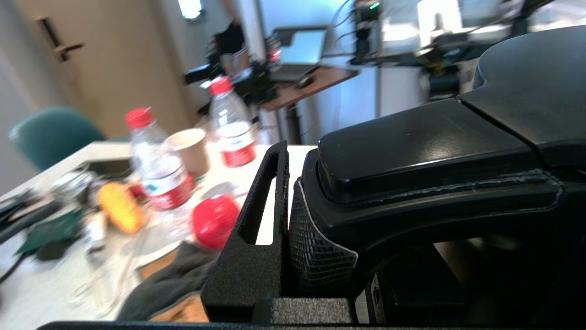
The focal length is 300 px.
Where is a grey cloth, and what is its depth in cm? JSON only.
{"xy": [170, 285], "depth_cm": 35.7}
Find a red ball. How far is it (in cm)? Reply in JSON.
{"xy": [214, 216], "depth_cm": 42.3}
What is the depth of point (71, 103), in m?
1.937
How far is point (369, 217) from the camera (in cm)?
6.3
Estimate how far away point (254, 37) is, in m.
1.745
